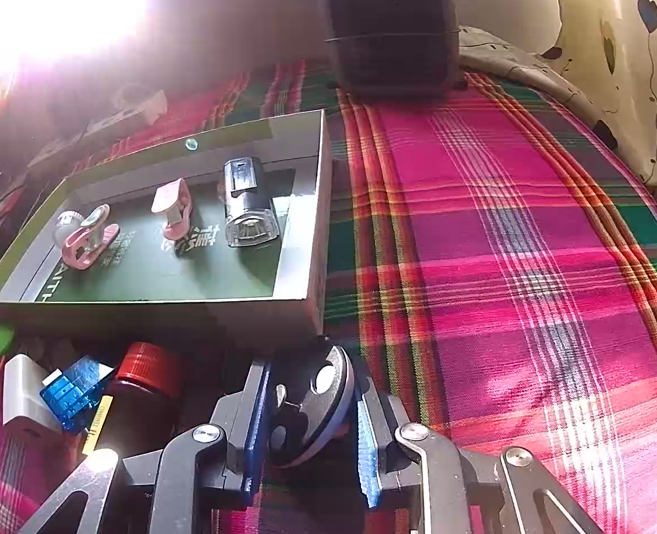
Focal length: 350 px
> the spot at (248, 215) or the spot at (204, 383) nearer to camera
spot at (204, 383)
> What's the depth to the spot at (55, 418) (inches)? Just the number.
4.7
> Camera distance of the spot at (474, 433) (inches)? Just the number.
4.2
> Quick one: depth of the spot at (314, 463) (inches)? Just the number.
4.3
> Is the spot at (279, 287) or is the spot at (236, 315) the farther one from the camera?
spot at (279, 287)
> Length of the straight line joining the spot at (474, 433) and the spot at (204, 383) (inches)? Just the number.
4.3
